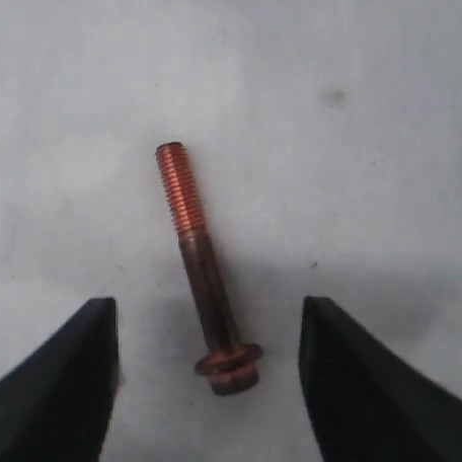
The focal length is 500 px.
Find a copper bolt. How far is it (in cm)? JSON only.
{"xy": [202, 264], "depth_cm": 15.2}
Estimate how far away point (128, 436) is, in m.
0.157
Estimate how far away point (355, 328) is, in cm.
9.8
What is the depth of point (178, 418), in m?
0.158
